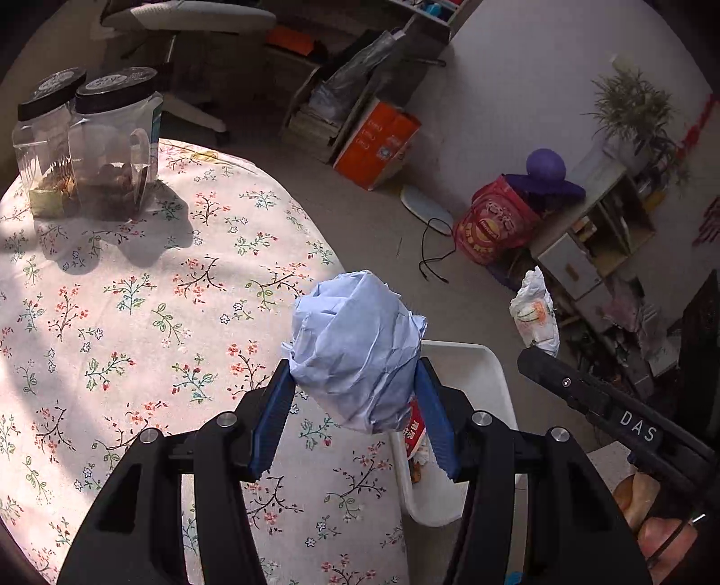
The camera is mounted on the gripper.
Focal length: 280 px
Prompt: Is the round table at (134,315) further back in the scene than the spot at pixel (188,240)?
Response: no

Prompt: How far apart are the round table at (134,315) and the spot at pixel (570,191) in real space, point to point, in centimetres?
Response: 129 centimetres

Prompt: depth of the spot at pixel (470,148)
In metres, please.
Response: 1.02 metres

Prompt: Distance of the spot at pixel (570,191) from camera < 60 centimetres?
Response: no

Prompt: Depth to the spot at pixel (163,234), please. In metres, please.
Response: 0.24 metres

